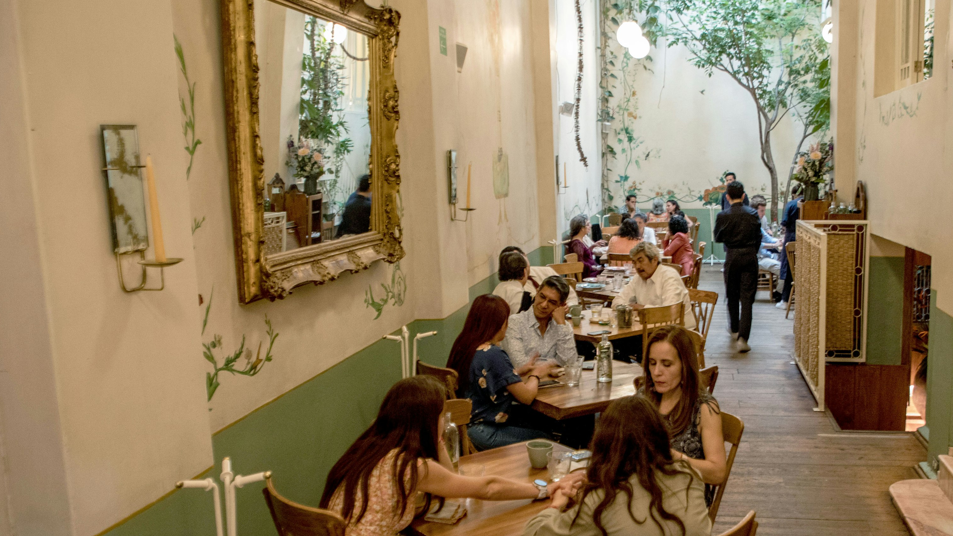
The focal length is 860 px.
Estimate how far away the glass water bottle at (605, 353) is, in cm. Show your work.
Edge pixels: (605, 330), (604, 382)
Actual span ≈ 27.4 cm
Span in pixels = sqrt((605 - 604)^2 + (382 - 330)^2) = 52 px
Depth = focal length * actual span / span in pixels = 860 * 27.4 / 52 = 453.2 cm
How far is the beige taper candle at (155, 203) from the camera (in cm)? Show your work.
Edge pixels: (149, 156), (161, 262)
Actual span ≈ 25.8 cm
Span in pixels = sqrt((161 - 149)^2 + (262 - 156)^2) = 107 px
Depth = focal length * actual span / span in pixels = 860 * 25.8 / 107 = 207.4 cm
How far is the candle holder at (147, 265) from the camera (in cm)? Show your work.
Edge pixels: (117, 265), (182, 260)
Actual span ≈ 16.4 cm
Span in pixels = sqrt((182 - 117)^2 + (265 - 260)^2) = 65 px
Depth = focal length * actual span / span in pixels = 860 * 16.4 / 65 = 217.0 cm
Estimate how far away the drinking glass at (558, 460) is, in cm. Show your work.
Edge pixels: (559, 444), (554, 481)
Actual span ≈ 14.2 cm
Span in pixels = sqrt((559 - 554)^2 + (481 - 444)^2) = 37 px
Depth = focal length * actual span / span in pixels = 860 * 14.2 / 37 = 330.1 cm
